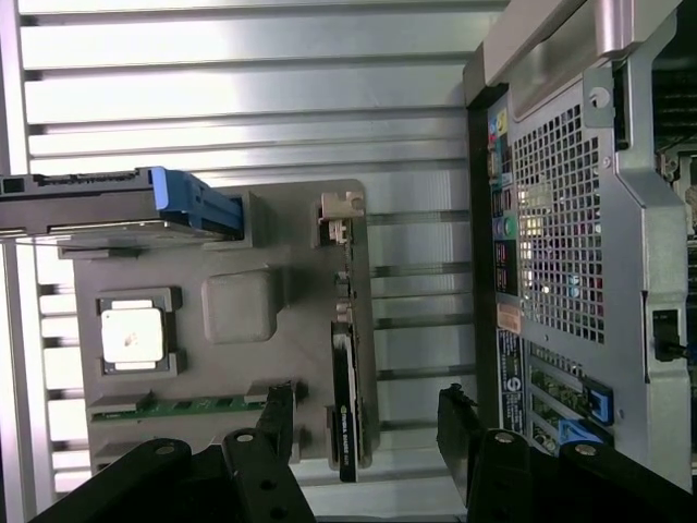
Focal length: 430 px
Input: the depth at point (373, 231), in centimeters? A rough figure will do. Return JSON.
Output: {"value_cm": 33}
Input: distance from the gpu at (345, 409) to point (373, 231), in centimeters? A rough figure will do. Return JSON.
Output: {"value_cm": 14}
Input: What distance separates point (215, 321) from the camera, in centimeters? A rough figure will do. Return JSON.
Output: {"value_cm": 18}
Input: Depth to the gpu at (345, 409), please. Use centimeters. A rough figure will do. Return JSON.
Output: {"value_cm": 25}
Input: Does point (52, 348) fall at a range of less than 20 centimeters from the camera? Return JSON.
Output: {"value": false}
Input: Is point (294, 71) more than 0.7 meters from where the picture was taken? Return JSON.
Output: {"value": false}
